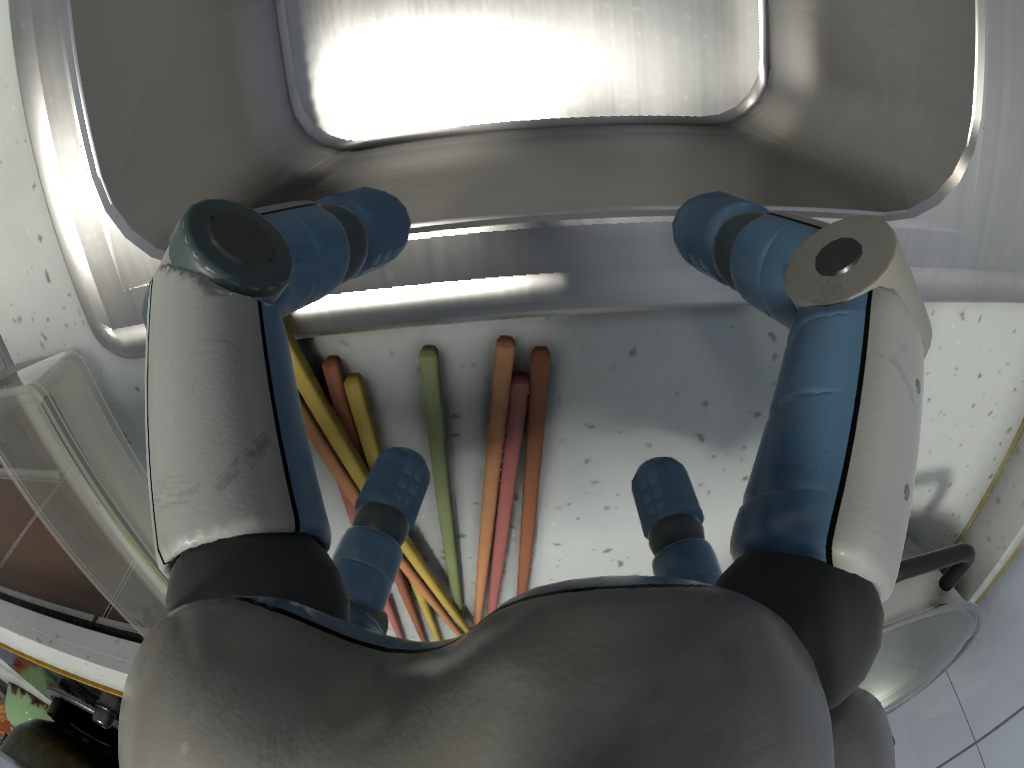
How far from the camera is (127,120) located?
0.164 meters

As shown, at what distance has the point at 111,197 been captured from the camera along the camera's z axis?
16.2 centimetres

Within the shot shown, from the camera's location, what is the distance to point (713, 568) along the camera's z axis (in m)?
0.143

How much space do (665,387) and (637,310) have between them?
3.9 centimetres

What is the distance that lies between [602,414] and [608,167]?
11.0 cm

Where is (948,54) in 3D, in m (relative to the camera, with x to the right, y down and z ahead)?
(0.187, -0.141, 0.134)

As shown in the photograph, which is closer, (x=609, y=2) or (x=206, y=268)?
(x=206, y=268)

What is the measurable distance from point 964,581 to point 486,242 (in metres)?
0.413

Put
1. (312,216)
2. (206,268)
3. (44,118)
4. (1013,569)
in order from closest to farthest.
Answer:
(206,268) < (312,216) < (44,118) < (1013,569)

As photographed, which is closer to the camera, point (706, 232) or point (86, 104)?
point (706, 232)

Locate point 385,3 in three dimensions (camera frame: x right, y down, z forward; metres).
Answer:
(-0.083, -0.251, 0.272)

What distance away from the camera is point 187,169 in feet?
0.683

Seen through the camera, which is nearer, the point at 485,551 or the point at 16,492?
the point at 485,551

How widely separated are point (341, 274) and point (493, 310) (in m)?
0.089

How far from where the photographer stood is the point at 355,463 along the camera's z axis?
0.215m

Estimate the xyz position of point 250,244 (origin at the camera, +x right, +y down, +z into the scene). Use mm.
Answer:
(-41, -22, 73)

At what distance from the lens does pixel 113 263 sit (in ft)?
0.569

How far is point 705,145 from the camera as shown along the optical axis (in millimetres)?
255

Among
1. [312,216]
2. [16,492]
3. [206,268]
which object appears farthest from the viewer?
[16,492]

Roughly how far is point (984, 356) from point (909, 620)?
143mm

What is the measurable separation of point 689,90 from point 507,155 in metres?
0.156

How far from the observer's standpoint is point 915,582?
8.47 inches

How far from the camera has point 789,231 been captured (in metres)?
0.083
